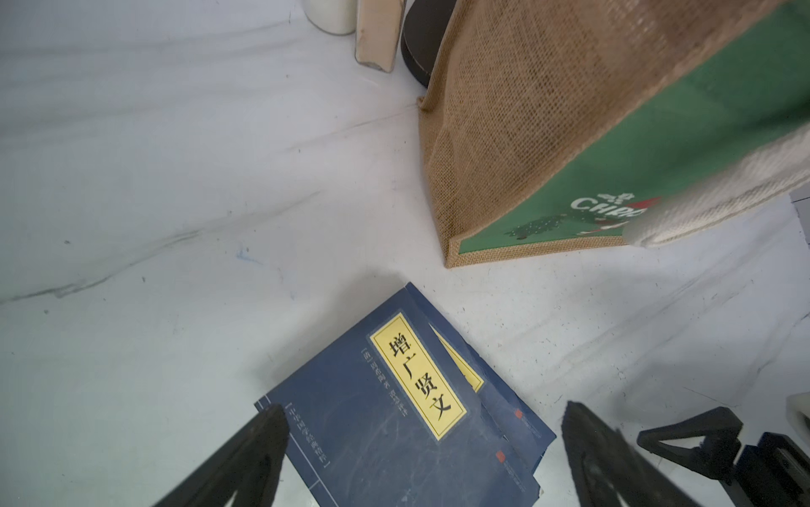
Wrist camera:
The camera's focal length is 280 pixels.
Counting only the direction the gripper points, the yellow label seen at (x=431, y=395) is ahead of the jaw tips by 0.090 m.
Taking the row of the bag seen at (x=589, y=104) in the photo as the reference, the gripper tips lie below it.
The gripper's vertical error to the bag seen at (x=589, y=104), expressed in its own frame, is 0.087 m up.
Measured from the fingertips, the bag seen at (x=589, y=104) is 0.134 m away.
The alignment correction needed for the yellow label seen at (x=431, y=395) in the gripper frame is 0.010 m right and 0.104 m down.
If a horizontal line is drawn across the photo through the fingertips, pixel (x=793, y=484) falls below it.
